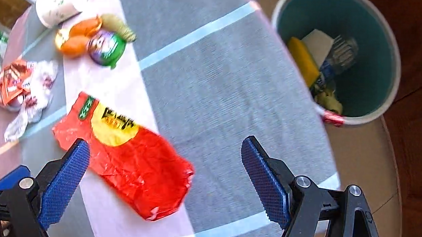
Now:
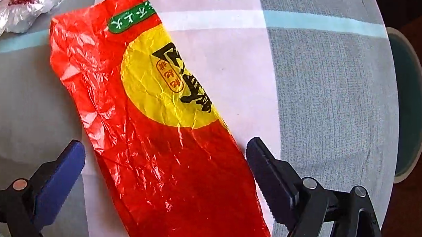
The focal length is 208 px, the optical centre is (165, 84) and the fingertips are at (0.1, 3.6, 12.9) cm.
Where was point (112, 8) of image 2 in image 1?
[76, 109]
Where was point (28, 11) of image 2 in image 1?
[36, 109]
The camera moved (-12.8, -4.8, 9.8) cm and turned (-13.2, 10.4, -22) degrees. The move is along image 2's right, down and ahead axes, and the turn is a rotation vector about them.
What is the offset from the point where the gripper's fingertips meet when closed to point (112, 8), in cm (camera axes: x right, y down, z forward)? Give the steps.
In image 1: (76, 109)
Lens distortion: too large to triangulate
Depth ≈ 13.8 cm
Right of the camera ≈ -3.8 cm
Down from the camera ≈ -5.4 cm
From the fingertips = (right, down, depth) - fingertips = (-3.8, -5.4, 13.8) - (0.1, 3.6, 12.9) = (-3.9, -9.0, 0.9) cm
If I closed now, would that point be between the fingertips? no
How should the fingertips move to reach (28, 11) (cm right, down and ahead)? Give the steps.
In image 1: (36, 109)
Lens distortion: too large to triangulate
Depth ≈ 13.6 cm
Right of the camera ≈ -11.3 cm
Down from the camera ≈ -6.0 cm
From the fingertips = (right, down, depth) - fingertips = (-11.3, -6.0, 13.6) - (0.1, 3.6, 12.9) = (-11.4, -9.6, 0.7) cm
If I closed now, would that point be between the fingertips? no
